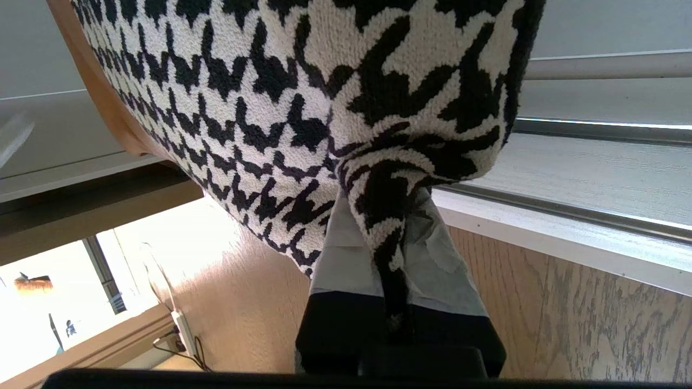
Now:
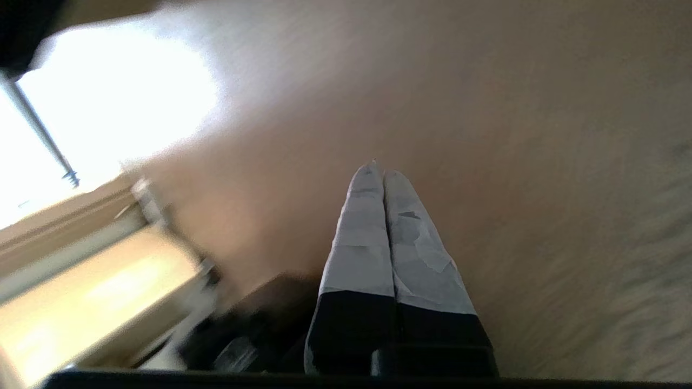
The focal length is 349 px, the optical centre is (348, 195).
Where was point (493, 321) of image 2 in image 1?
out of view
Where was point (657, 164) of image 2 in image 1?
[518, 346]
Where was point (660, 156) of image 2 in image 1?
[518, 340]
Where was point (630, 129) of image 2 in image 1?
[496, 321]
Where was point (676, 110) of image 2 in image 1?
[514, 313]
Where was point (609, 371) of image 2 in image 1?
out of view
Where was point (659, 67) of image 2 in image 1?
[495, 287]
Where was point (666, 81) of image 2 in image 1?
[502, 296]
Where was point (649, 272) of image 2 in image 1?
out of view
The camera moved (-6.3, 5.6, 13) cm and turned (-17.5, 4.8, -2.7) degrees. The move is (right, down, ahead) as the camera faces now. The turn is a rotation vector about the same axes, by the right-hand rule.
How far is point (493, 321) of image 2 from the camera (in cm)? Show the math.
In image 1: out of view, so can't triangulate
Estimated depth: about 36.1 cm
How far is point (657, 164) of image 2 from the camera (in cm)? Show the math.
In image 1: (518, 346)
Lens distortion: small
With the camera's turn undone = (518, 346) rotated by (17.5, -4.8, 2.7) degrees = (467, 234)
Disparity in x = 467 - 657 = -190 px
Pixels from centre = 467 - 348 = 119 px
Depth = (focal length * move right - pixels from centre * move ahead) / disparity = (349 * (-6.3) - 119 * 13) / (-190) = (-2198.7 - 1547) / (-190) = -3745.7 / (-190) = 19.7 cm
